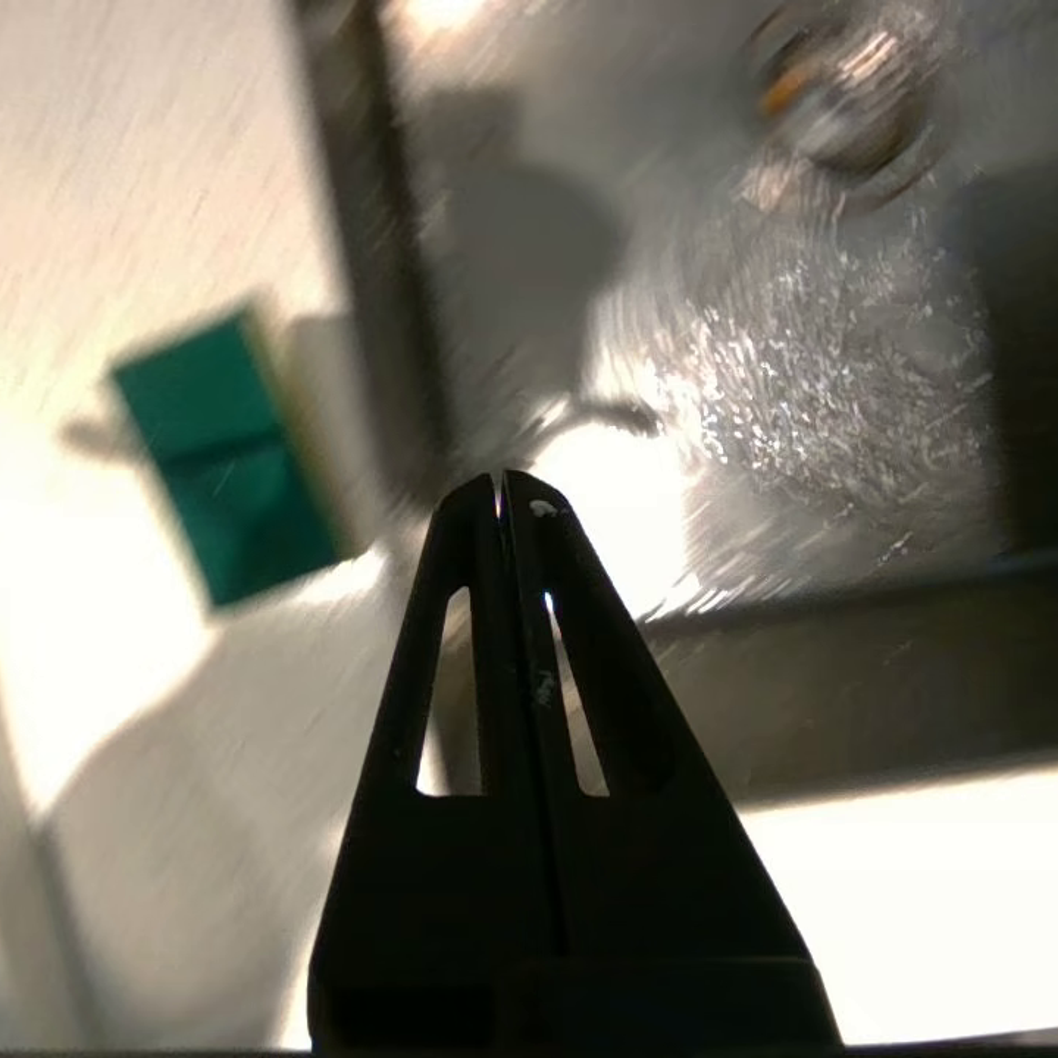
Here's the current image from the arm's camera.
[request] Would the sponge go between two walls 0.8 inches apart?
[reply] no
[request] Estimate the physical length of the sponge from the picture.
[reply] 4 inches
